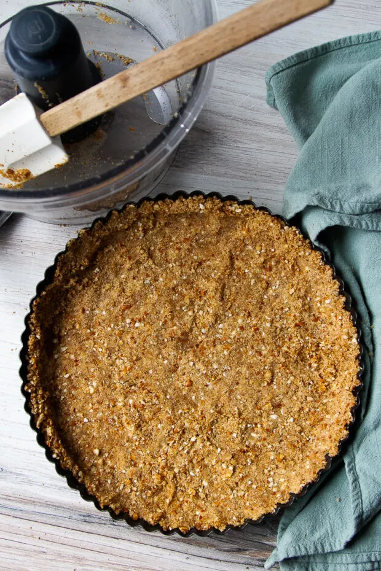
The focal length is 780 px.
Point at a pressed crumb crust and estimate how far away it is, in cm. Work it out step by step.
Position in the image: (193, 363)
Edges: (85, 231), (298, 491)
Span in the image = √((298 - 85)² + (491 - 231)²) = 336 px
Real span ≈ 24.8 cm
Distance = focal length · real span / span in the image = 780 · 24.8 / 336 = 57.6 cm
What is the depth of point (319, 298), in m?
0.578
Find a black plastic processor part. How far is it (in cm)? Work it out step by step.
Position in the image: (50, 61)
Edges: (24, 8), (86, 136)
Span in the image = √((86 - 24)² + (136 - 8)²) = 142 px
Real span ≈ 8.9 cm
Distance = focal length · real span / span in the image = 780 · 8.9 / 142 = 48.9 cm
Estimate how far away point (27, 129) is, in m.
0.502
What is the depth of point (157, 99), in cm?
57.4
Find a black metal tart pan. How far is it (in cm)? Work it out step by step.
Position in the image: (81, 485)
Edges: (54, 463), (337, 274)
Span in the image = √((337 - 54)² + (463 - 274)²) = 340 px
Real span ≈ 24.4 cm
Distance = focal length · real span / span in the image = 780 · 24.4 / 340 = 56.0 cm
